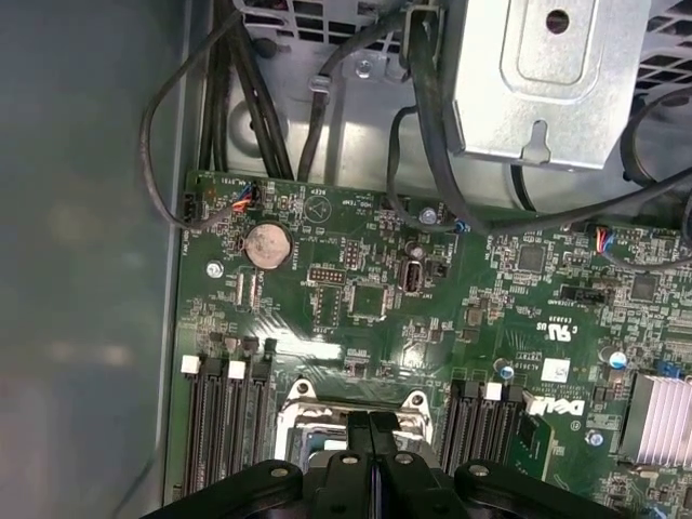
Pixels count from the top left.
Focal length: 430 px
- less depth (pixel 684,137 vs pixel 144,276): pixel 144,276
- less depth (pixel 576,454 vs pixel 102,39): pixel 102,39
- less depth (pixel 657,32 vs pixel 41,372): pixel 41,372
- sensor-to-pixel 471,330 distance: 8in
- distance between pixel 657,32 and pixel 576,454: 8in
